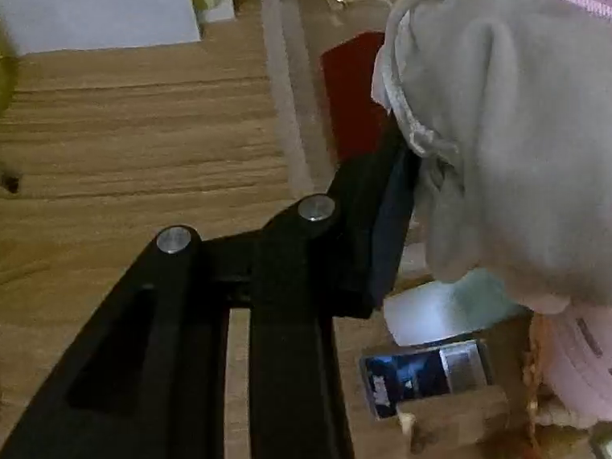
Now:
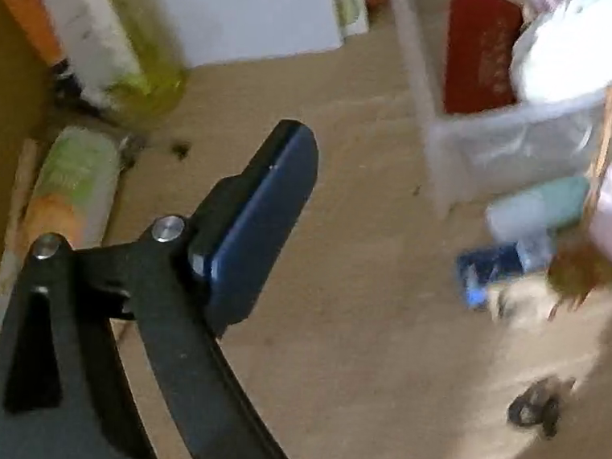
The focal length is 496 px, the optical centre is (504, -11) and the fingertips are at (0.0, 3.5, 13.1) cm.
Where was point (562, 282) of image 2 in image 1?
[491, 412]
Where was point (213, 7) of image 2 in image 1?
out of view
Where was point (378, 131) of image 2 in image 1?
[246, 173]
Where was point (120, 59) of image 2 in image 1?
out of view
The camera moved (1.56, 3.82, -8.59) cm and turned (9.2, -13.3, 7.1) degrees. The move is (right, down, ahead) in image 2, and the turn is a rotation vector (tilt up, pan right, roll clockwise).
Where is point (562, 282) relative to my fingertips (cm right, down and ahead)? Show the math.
Match in image 1: (491, 412)
Lens distortion: too large to triangulate
Depth by eye ≈ 17.5 cm
Right of the camera ≈ 2.3 cm
Down from the camera ≈ 11.9 cm
Offset = (right, down, depth) - fingertips = (2.3, 11.9, 17.5) - (0.0, 3.5, 13.1) = (2.3, 8.4, 4.4) cm
Is that point where the fingertips would close? no
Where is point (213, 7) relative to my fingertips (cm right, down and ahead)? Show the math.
Match in image 1: out of view, so can't triangulate
Depth by eye ≈ 27.7 cm
Right of the camera ≈ -18.6 cm
Down from the camera ≈ 1.2 cm
Offset = (right, down, depth) - fingertips = (-18.6, 1.2, 27.7) - (0.0, 3.5, 13.1) = (-18.6, -2.3, 14.6) cm
Is that point where the fingertips would close? no
